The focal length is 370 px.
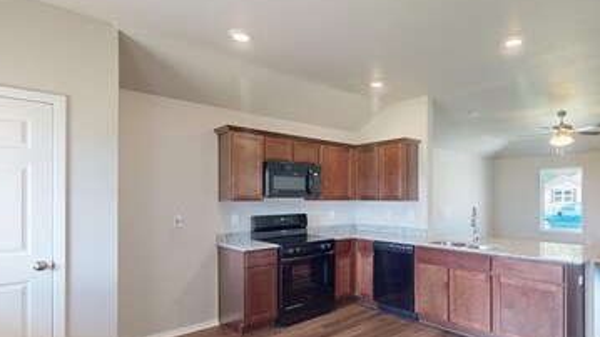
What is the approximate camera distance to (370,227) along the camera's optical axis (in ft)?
17.1

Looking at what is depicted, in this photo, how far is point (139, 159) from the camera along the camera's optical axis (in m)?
4.01

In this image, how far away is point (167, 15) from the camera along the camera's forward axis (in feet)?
9.76

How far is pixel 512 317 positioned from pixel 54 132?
3895 millimetres

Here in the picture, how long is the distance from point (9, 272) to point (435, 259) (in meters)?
3.44

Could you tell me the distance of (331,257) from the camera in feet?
14.6

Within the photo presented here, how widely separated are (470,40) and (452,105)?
2.05 metres

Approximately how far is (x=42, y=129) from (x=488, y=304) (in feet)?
12.5

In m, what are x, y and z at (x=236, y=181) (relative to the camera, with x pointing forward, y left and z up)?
(4.21, 0.61, -0.16)

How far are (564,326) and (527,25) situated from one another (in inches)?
94.5

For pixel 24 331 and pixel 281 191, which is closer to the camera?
pixel 24 331

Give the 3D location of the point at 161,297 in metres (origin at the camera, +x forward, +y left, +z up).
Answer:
(4.00, 1.32, -1.33)

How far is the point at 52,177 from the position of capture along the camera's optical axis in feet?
9.73

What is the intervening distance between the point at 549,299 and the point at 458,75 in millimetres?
2310

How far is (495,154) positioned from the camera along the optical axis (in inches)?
320

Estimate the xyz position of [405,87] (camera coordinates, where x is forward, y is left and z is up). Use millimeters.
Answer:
(4165, -1266, 928)

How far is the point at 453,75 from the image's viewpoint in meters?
3.62

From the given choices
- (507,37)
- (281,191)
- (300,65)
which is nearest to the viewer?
(507,37)

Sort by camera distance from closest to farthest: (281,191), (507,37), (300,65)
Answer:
(507,37)
(300,65)
(281,191)

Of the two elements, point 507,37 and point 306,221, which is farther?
point 306,221

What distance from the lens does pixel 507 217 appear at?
8175 millimetres

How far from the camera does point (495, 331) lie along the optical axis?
3053 millimetres

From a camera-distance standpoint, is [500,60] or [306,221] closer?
[500,60]
